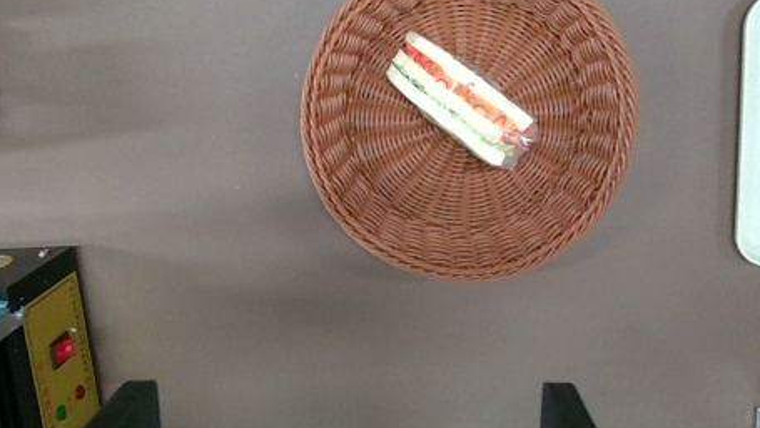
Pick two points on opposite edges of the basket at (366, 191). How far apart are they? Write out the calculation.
True size ≈ 29.2 cm
Edge pixels: (301, 112), (637, 112)
Apparent size = 637 - 301 = 336 px
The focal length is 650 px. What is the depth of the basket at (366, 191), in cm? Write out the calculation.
Depth = focal length * true size / apparent size = 650 * 29.2 / 336 = 56.5 cm
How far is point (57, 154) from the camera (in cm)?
63.3
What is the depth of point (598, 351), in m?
0.672
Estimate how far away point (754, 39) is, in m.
0.599
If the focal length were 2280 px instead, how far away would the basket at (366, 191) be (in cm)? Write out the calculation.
Depth = focal length * true size / apparent size = 2280 * 29.2 / 336 = 198.1 cm
